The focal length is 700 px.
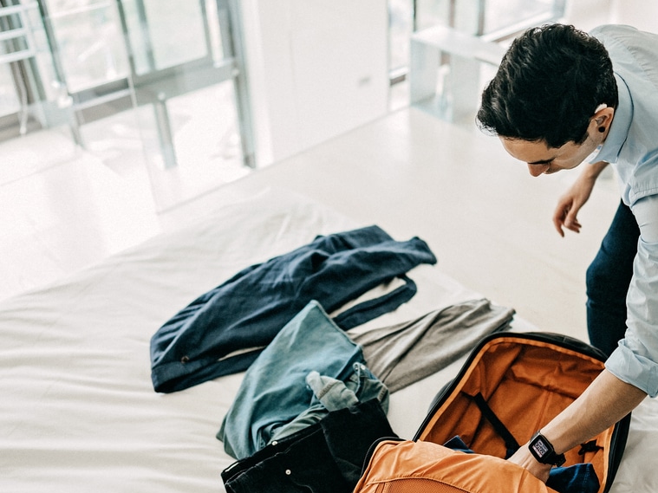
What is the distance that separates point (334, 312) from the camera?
169 centimetres

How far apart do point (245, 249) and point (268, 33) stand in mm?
1372

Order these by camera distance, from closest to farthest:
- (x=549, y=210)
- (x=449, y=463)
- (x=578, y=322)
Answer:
(x=449, y=463) → (x=578, y=322) → (x=549, y=210)

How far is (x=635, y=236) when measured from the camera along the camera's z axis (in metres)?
1.41

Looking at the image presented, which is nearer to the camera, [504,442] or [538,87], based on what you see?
[538,87]

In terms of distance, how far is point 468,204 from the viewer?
2.71 meters

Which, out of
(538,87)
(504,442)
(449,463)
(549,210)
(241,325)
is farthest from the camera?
(549,210)

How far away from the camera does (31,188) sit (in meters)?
3.22

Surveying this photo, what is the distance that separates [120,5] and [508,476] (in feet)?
7.36

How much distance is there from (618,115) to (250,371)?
931mm

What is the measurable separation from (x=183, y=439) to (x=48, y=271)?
1.48 metres

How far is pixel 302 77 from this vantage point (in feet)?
10.4

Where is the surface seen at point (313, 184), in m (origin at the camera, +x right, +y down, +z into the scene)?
(-0.06, -0.25, 2.86)

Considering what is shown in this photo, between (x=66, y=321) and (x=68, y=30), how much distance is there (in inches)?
84.3

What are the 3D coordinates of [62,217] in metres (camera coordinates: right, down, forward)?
(-1.08, -0.12, 3.00)

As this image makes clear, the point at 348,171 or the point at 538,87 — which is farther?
the point at 348,171

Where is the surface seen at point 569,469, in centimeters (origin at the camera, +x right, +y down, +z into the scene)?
(43, 40, 122)

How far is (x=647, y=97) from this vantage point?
1.01 m

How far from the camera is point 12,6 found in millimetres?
3278

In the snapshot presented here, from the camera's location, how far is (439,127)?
322 centimetres

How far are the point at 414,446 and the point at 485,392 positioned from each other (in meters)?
0.34

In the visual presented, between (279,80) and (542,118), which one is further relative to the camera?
(279,80)

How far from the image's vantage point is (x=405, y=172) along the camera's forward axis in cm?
292
